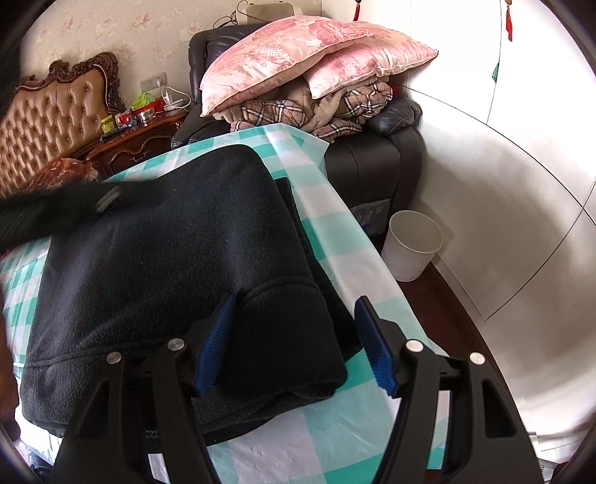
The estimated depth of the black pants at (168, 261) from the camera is 15.9 cm.
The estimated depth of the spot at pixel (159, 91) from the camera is 99.9 cm.
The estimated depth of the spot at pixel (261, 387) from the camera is 8.3 cm.
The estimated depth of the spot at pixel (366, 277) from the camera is 20.6 cm.
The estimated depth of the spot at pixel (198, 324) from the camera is 8.7 cm.
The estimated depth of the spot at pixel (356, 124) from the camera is 78.7 cm.
